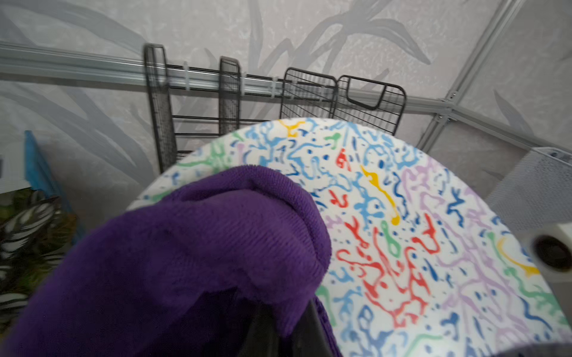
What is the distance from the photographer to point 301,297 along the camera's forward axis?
0.206 ft

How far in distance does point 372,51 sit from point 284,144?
0.450 metres

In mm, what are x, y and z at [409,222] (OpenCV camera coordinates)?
(80, 27, 128)

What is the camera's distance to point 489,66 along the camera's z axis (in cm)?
53.9

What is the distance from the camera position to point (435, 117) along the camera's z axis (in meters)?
0.640

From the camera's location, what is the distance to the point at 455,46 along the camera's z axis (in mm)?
520

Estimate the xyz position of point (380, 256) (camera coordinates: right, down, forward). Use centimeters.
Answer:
(5.6, 4.3, 11.6)

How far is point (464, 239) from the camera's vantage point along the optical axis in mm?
124

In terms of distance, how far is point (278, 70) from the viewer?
40.8 cm

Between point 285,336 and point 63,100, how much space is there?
46.6cm

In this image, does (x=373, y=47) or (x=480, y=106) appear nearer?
(x=373, y=47)

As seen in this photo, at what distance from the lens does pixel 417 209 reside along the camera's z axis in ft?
0.442

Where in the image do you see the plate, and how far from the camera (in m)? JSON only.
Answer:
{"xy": [402, 232], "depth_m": 0.124}

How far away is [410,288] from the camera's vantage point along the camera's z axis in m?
0.111

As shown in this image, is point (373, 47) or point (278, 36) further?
point (373, 47)

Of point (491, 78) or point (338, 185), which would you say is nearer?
point (338, 185)

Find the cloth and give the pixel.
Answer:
(186, 262)

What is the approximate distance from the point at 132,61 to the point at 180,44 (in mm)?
78

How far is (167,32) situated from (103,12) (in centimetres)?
7.7
